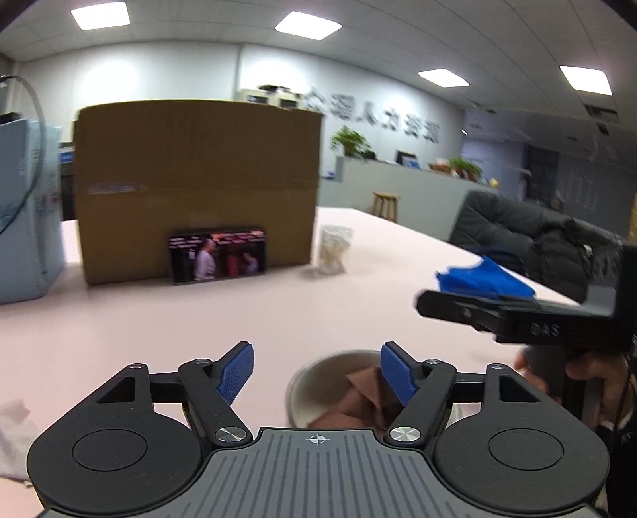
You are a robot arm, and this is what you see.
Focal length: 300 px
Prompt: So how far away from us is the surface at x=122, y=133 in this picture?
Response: 33.9 centimetres or so.

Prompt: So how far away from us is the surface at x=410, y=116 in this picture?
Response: 478.4 centimetres or so.

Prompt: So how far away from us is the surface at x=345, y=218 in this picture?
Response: 110.5 centimetres or so.

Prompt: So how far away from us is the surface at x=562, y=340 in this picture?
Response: 13.3 centimetres or so.

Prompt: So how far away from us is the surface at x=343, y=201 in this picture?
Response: 314.5 centimetres or so.

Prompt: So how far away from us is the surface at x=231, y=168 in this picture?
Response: 44.9 centimetres or so.

